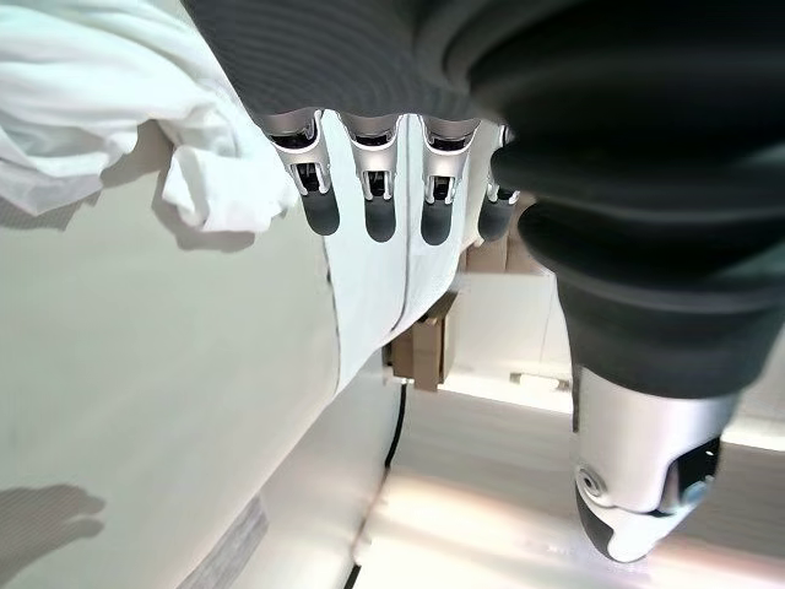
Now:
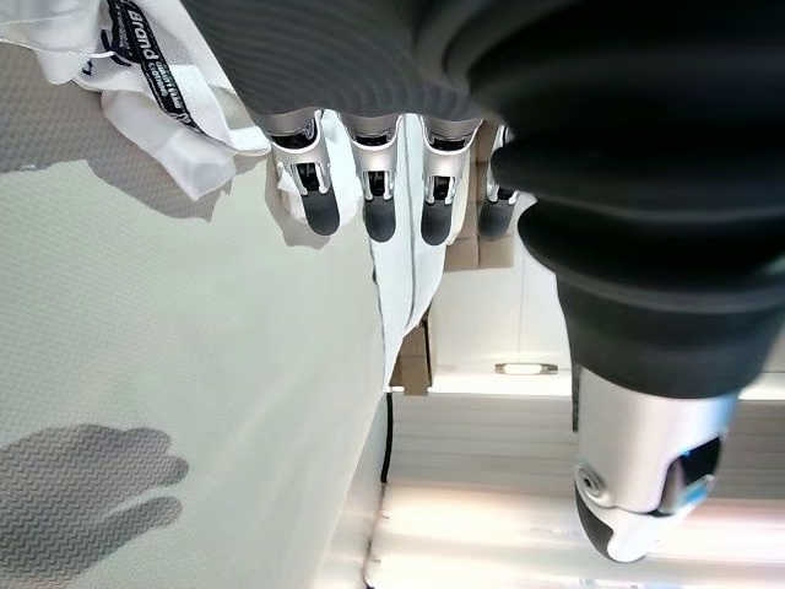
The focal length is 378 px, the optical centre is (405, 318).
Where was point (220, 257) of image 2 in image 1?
[76, 262]
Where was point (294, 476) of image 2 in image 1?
[173, 461]
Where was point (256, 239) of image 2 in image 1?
[133, 246]
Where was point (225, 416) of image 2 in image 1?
[74, 403]
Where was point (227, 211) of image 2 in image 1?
[92, 221]
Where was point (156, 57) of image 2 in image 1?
out of view
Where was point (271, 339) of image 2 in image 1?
[146, 337]
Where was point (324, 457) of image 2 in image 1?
[223, 446]
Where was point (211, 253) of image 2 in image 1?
[65, 259]
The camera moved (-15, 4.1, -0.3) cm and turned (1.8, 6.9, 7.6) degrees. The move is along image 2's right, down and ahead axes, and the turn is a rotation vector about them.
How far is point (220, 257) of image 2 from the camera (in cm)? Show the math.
In image 1: (76, 262)
Lens distortion: small
Corrected for the turn = (76, 262) rotated by (-1.8, -6.9, -7.6) degrees = (-17, 320)
Shift in x = -17 - 220 = -237 px
Pixels from centre = -17 - 405 = -422 px
Depth = (focal length * move right - pixels from centre * move ahead) / shift = (378 * (-15) - (-422) * (-0.3)) / (-237) = (-5670 - 126.6) / (-237) = -5796.6 / (-237) = 24.5 cm
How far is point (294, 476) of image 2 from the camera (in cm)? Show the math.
In image 1: (173, 461)
Lens distortion: small
Corrected for the turn = (173, 461) rotated by (-1.8, -6.9, -7.6) degrees = (126, 523)
Shift in x = 126 - 294 = -168 px
Pixels from centre = 126 - 405 = -279 px
Depth = (focal length * move right - pixels from centre * move ahead) / shift = (378 * (-15) - (-279) * (-0.3)) / (-168) = (-5670 - 83.7) / (-168) = -5753.7 / (-168) = 34.2 cm
